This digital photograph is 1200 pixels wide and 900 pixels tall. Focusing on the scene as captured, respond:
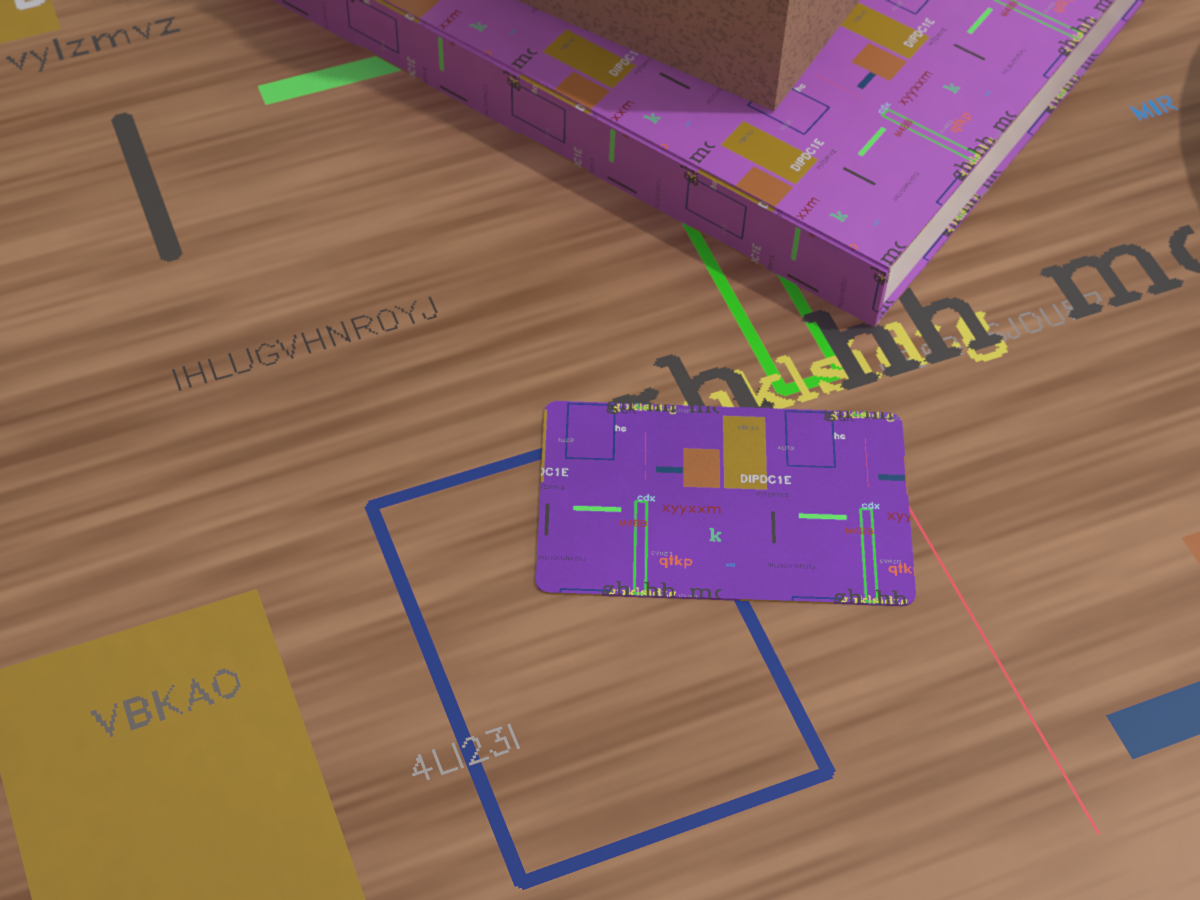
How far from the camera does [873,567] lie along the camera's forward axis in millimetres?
458

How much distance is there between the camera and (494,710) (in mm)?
435

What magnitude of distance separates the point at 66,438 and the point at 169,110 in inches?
4.30

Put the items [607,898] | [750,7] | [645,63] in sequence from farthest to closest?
[645,63]
[750,7]
[607,898]

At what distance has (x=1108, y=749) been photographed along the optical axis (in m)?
0.43

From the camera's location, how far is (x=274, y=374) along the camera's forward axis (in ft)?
1.60

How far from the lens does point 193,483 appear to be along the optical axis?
0.47m

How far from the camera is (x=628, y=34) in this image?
0.52 meters

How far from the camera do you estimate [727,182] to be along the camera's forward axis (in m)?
0.50

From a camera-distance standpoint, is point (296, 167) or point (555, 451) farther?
point (296, 167)

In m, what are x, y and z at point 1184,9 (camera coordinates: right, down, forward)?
(0.166, -0.125, 0.572)

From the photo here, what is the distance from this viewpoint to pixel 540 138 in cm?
53.2

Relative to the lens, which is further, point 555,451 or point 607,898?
point 555,451

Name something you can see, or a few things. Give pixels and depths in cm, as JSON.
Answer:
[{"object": "card", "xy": [724, 504], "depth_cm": 46.7}]

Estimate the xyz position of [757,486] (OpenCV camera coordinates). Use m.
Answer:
(0.037, 0.009, 0.470)

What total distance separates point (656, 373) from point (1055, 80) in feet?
0.47

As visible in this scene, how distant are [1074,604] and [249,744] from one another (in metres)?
0.19

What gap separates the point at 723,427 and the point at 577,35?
11.9 centimetres
